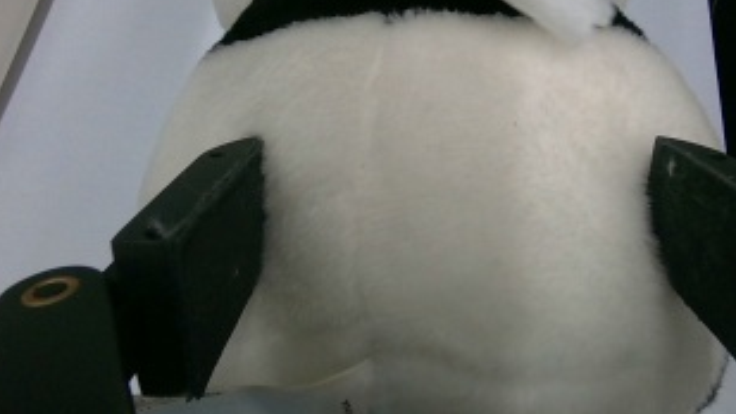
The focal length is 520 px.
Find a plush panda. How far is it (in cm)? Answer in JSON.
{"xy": [458, 127], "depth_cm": 8.8}
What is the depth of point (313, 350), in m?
0.090
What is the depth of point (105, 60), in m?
0.244
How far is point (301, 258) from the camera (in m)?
0.091
